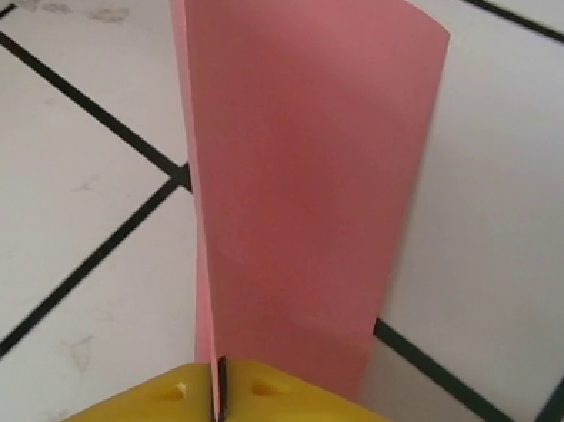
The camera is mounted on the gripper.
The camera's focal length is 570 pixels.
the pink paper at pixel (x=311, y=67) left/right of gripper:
right
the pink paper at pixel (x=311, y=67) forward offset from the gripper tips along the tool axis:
8.2 cm
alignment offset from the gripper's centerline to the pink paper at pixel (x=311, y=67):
right 2.5 cm, up 3.4 cm
